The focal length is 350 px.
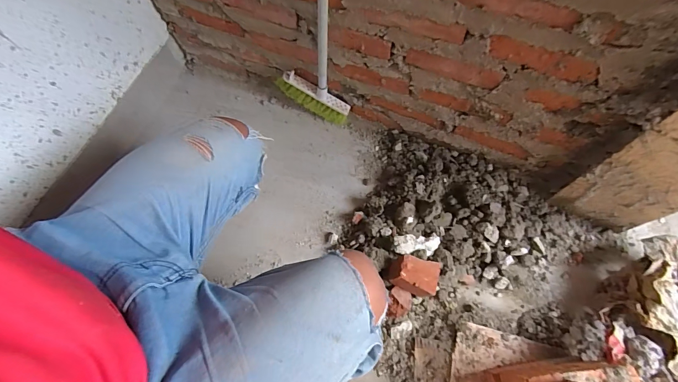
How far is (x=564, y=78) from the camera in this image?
0.502 metres

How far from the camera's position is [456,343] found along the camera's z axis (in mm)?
631

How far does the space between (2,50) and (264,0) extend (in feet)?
1.368

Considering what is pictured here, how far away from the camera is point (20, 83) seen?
58.1 centimetres

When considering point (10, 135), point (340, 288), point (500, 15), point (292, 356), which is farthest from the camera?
point (10, 135)

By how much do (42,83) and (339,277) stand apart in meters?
0.629

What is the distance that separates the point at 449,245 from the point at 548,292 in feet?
0.711

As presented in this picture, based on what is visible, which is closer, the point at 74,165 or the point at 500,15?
the point at 500,15

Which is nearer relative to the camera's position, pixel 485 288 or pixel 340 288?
pixel 340 288

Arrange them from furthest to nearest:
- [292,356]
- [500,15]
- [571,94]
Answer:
1. [571,94]
2. [500,15]
3. [292,356]

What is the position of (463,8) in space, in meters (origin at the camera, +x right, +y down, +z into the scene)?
(0.171, -0.251, 0.477)

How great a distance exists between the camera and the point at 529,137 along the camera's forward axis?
2.076 ft

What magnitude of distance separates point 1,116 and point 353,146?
63.5cm

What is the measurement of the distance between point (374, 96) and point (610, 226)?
1.788ft

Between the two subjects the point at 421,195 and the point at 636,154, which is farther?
the point at 421,195

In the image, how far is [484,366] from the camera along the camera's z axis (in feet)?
2.025

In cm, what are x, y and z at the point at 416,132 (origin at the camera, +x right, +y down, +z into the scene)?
(17.0, -13.0, 76.4)

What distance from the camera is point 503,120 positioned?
625mm

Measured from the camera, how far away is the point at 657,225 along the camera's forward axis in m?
0.735

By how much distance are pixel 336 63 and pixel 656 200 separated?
2.001ft

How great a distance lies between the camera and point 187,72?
0.908 meters

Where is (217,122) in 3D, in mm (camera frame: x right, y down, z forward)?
(-182, -103, 519)

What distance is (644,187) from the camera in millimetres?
581
